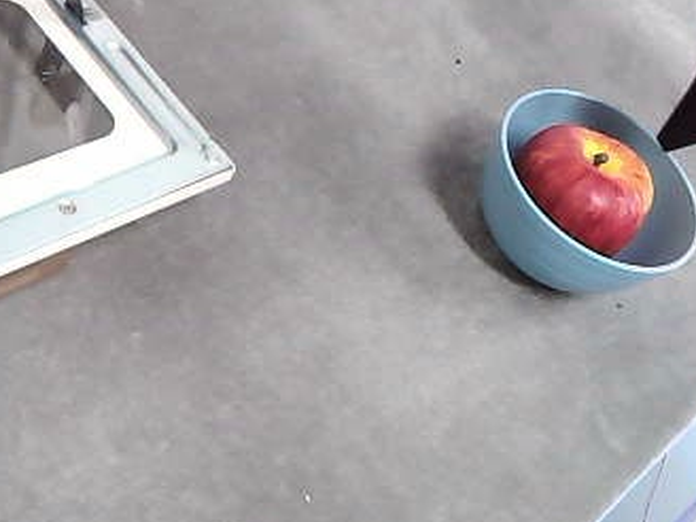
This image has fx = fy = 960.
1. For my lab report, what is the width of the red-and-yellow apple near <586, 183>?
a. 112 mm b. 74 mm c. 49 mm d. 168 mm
b
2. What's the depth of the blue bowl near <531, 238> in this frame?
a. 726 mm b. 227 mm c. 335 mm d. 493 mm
d
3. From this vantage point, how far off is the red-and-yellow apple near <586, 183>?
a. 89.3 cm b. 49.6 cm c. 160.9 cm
b
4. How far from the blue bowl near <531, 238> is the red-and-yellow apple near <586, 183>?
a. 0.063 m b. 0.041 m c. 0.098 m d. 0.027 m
b
